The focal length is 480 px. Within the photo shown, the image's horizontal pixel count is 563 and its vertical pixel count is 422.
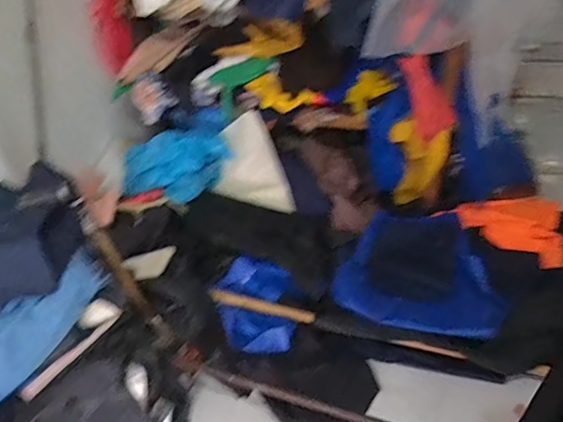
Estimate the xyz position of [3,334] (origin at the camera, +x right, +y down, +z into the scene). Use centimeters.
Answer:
(-78.3, 34.9, 136.8)

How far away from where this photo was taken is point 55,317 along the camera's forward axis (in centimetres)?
142.3

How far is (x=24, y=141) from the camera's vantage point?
170.2cm

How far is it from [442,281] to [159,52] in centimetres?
162.7

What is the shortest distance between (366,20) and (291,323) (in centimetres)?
103.7

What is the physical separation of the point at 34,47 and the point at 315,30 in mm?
1030

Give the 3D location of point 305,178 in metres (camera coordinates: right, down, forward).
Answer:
(0.095, -0.129, 1.890)

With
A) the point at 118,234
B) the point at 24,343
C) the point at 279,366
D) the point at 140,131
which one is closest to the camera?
the point at 24,343

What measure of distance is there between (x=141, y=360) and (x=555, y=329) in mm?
1240

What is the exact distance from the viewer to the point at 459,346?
1494 millimetres

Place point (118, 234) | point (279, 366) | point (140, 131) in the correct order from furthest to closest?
point (140, 131)
point (118, 234)
point (279, 366)

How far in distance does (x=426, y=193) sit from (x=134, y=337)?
137.3 cm

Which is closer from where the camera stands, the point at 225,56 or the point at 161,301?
the point at 161,301

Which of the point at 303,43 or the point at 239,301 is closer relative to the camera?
the point at 239,301

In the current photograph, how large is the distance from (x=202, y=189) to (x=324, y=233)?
1.702 feet

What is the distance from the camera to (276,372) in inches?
63.87

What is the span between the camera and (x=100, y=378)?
4.584ft

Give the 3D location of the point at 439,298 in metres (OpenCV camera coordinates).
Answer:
(0.542, 0.300, 1.629)

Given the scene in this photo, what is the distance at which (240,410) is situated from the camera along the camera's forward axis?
158.0cm

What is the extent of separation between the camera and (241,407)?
1.58 m

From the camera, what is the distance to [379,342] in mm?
1571

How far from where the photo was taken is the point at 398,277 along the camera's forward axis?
1.64m
